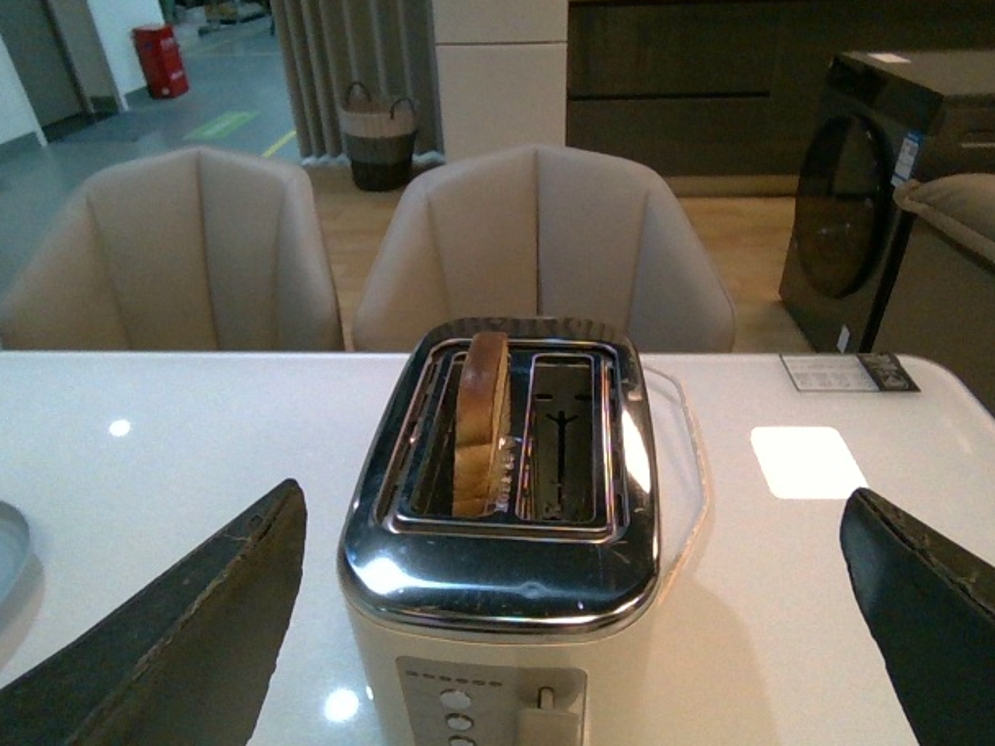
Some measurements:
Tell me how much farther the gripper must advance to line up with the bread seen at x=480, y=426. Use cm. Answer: Roughly 18.8 cm.
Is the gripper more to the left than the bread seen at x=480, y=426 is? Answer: No
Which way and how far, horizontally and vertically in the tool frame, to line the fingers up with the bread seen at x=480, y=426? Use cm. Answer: 2.8 cm left, then 12.0 cm down.
